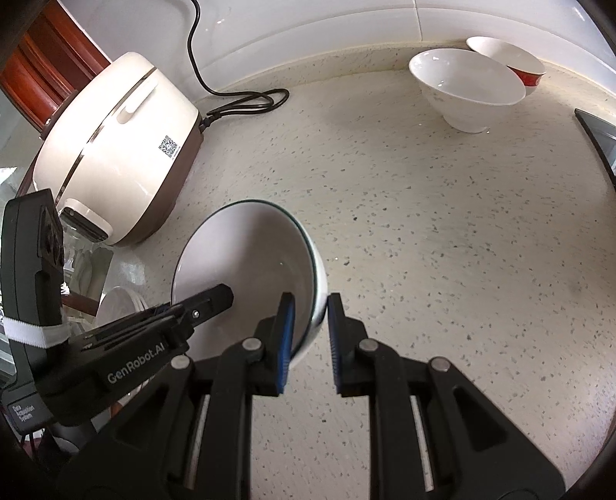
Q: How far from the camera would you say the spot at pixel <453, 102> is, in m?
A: 0.139
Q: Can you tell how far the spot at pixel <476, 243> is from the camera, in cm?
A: 14.0
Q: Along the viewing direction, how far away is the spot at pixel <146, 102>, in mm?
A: 204
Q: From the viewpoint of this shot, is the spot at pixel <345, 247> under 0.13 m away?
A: no
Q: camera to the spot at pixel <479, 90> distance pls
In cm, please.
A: 17.0
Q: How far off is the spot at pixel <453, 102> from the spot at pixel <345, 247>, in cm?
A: 15.0
